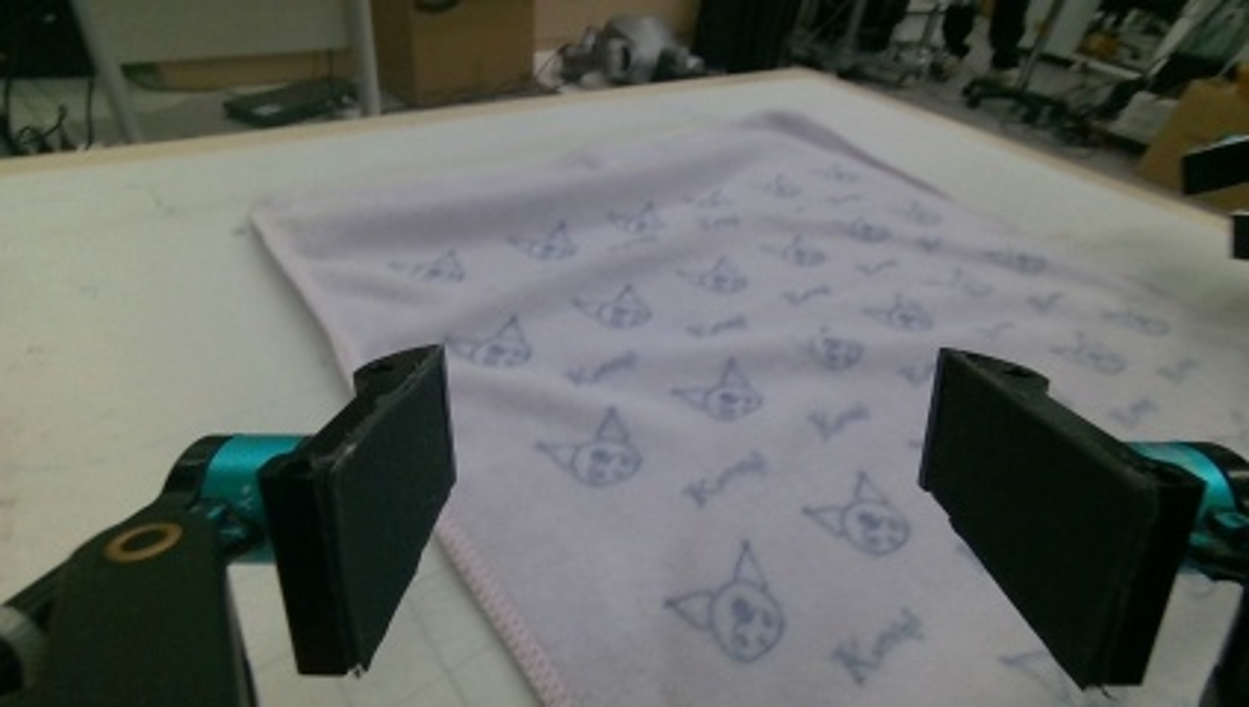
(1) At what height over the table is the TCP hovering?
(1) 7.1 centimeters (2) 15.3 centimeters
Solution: 1
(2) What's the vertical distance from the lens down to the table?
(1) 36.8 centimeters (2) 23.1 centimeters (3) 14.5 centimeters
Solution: 3
